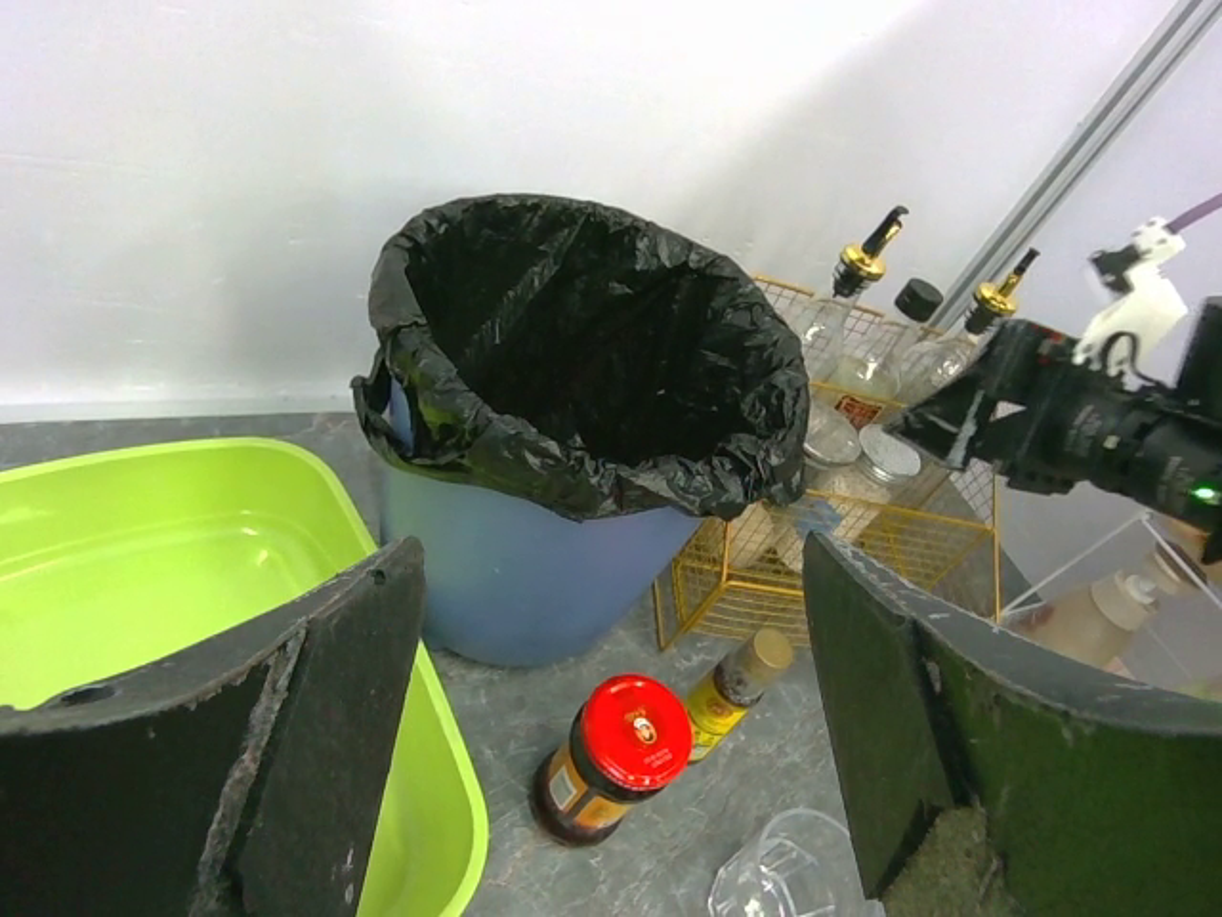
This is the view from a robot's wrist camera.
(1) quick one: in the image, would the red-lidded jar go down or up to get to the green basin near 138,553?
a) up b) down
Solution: a
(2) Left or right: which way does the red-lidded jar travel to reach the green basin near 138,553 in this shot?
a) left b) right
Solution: a
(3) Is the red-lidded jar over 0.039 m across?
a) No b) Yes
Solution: b
